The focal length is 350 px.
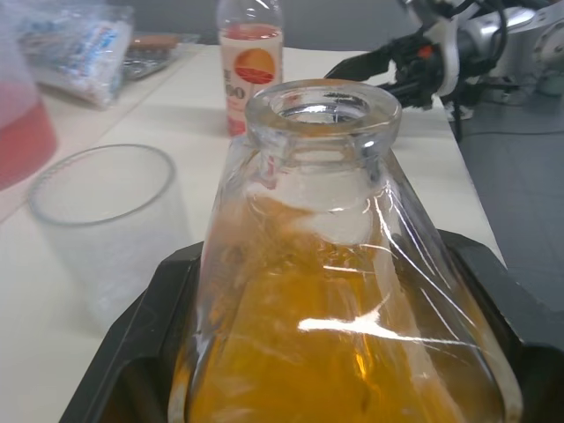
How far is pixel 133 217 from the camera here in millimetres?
154

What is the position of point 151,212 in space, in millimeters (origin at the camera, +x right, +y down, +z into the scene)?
(-59, 1, 158)

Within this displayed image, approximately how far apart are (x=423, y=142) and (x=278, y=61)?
17.6 centimetres

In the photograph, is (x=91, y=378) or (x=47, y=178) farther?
(x=47, y=178)

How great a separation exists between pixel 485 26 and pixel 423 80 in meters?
0.070

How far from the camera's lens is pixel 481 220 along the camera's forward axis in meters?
0.285

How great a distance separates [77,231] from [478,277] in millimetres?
153

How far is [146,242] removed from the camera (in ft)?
0.540

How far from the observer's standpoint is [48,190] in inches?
6.71

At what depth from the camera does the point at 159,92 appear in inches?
19.02

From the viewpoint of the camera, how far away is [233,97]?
361 millimetres

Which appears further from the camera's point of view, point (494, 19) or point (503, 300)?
point (494, 19)

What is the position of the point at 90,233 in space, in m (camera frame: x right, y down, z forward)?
(-0.084, 0.010, 0.153)

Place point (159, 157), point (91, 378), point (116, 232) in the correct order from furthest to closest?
1. point (159, 157)
2. point (116, 232)
3. point (91, 378)

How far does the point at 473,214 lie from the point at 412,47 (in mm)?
171

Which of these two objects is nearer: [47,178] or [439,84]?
[47,178]

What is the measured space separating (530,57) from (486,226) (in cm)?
18.5

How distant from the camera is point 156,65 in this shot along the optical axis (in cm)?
52.9

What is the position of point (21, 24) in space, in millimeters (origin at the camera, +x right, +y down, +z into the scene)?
(-356, -256, 475)

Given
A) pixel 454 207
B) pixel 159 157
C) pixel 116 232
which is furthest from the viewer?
pixel 454 207

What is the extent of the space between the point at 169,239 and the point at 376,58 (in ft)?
1.000

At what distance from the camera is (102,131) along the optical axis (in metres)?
0.396

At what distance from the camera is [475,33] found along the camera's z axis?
320mm
